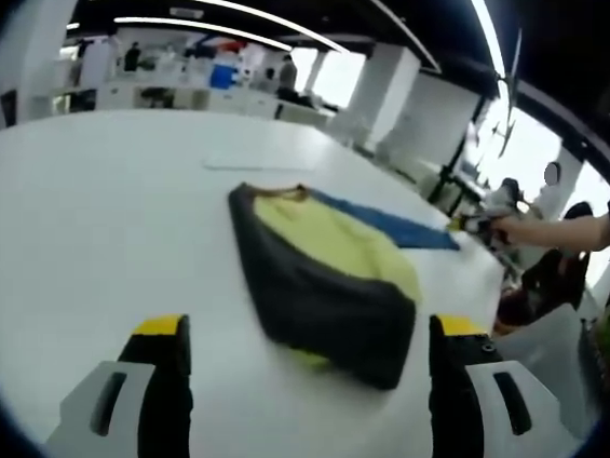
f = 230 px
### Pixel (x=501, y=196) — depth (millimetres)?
409mm

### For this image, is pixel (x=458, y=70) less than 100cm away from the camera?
No

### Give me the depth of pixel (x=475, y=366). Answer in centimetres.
5.5cm

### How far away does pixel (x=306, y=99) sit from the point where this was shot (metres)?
2.702m

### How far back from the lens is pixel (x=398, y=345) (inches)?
7.5in

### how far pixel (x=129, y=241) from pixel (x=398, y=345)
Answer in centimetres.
32.2cm

